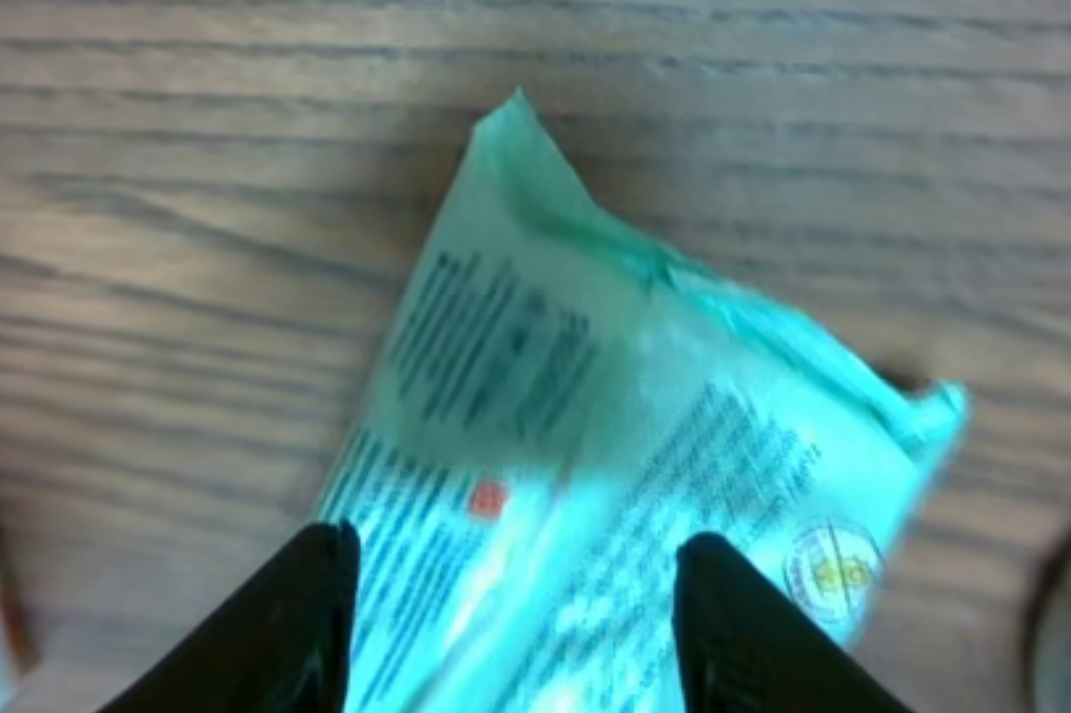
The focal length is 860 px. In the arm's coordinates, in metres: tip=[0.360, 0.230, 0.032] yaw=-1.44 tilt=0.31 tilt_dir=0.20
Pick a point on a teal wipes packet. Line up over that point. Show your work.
Teal wipes packet: at (653, 356)
Going straight down, the gripper lands at: (526, 479)
Error right in the image ≈ 0.017 m
Error up in the image ≈ 0.018 m
Image right, in the arm's axes = (cos(yaw), sin(yaw)) = (cos(-1.44), sin(-1.44)) = (0.130, -0.991)
Image up, in the arm's axes = (-sin(yaw), cos(yaw)) = (0.991, 0.130)
Move = error right × image right + error up × image up = 0.017 × (0.130, -0.991) + 0.018 × (0.991, 0.130) = (0.020, -0.015) m
Goal = tip + move = (0.360, 0.230) + (0.020, -0.015) = (0.380, 0.215) m
Distance to move = √(0.020² + (-0.015)²) = 0.025 m
Lined up before the move (within 0.02 m)? 0.025 ≥ 0.02, so no
